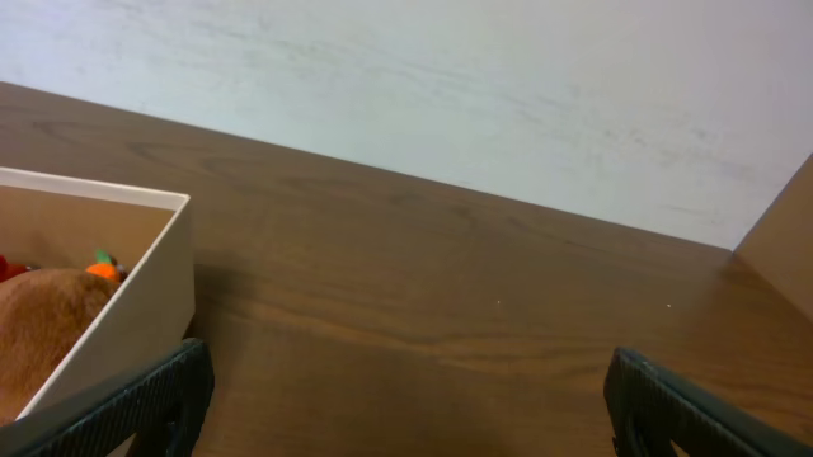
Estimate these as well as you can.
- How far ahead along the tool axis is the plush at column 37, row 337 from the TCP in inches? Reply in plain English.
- Close to 2.8 inches.
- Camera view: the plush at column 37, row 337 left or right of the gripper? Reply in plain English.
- The plush at column 37, row 337? left.
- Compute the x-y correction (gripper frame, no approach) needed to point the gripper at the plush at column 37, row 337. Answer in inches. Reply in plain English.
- Shift 6.4 inches to the left and 1.9 inches down.
